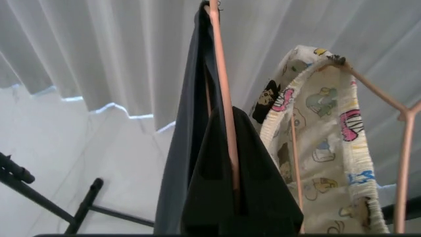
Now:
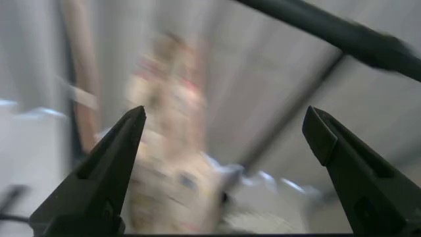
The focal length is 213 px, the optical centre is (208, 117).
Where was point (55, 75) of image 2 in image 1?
[121, 73]
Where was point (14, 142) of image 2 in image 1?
[91, 138]
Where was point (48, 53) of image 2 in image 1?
[114, 53]
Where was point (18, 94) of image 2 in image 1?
[90, 93]
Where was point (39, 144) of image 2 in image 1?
[112, 139]
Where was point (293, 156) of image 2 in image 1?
[379, 152]
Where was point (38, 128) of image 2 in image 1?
[109, 123]
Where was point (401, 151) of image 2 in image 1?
out of view
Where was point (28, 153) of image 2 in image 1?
[104, 148]
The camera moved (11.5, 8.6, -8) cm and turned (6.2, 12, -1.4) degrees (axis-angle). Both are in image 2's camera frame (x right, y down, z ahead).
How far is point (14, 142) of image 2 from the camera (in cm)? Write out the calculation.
Match in image 1: (91, 138)
Lens distortion: too large to triangulate
Estimated depth ≈ 107.8 cm
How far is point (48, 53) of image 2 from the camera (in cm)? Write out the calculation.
Match in image 1: (114, 53)
Lens distortion: small
Without the rotation = (114, 53) rotated by (-6.2, -12, 1.4) degrees = (60, 68)
Shift in y = 68 - 53 = 15 px
Pixels from centre = 68 - 117 = -49 px
Depth = (focal length * move down - pixels from centre * move ahead) / shift = (213 * 8.6 - (-49) * (-8)) / 15 = (1831.8 - 392) / 15 = 1439.8 / 15 = 96.0 cm
